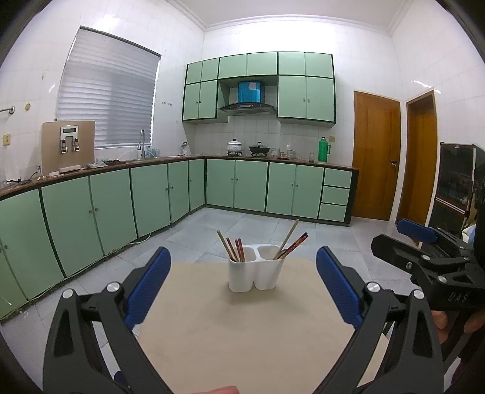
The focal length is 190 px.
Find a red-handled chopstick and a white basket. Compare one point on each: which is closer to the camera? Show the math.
Red-handled chopstick: at (303, 237), depth ≈ 41.3 cm
White basket: at (260, 268), depth ≈ 46.1 cm
Depths: 41.3 < 46.1
Answer: red-handled chopstick
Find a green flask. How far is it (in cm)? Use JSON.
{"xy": [324, 148], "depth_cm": 213.0}
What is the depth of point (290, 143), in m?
2.707
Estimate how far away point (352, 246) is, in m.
1.701
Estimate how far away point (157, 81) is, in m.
2.009
